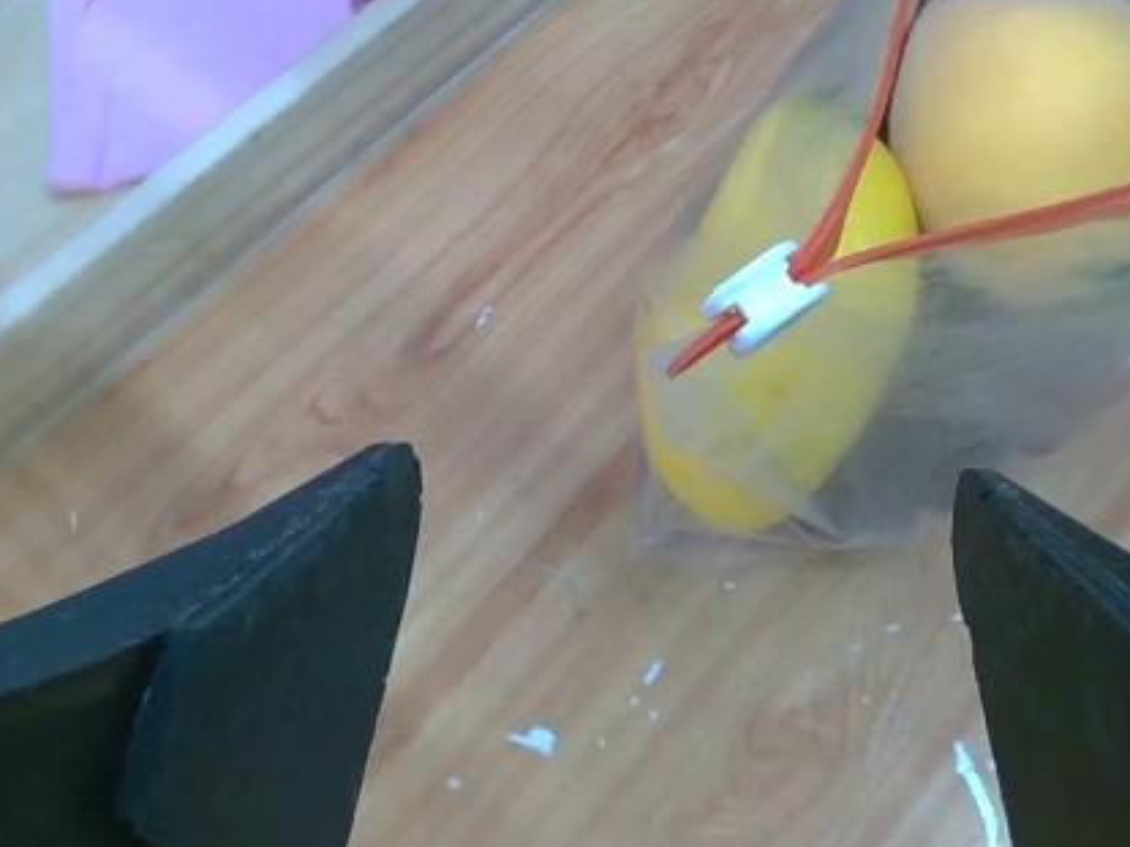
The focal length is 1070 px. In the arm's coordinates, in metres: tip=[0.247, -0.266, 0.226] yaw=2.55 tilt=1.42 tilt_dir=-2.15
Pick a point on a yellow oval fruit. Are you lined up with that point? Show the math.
Yellow oval fruit: at (752, 431)
Spot straight below the gripper: (750, 760)
Gap right in the picture ≈ 0.005 m
Gap up in the picture ≈ 0.064 m
Picture right, in the arm's axes = (cos(yaw), sin(yaw)) = (cos(2.55), sin(2.55)) = (-0.830, 0.558)
Picture up, in the arm's axes = (-sin(yaw), cos(yaw)) = (-0.558, -0.830)
Move = gap right × picture right + gap up × picture up = 0.005 × (-0.830, 0.558) + 0.064 × (-0.558, -0.830) = (-0.040, -0.050) m
New position = tip + move = (0.247, -0.266) + (-0.040, -0.050) = (0.207, -0.316) m
Distance to move = √((-0.040)² + (-0.050)²) = 0.064 m
Lined up (within 0.02 m)? 0.064 ≥ 0.02, so no
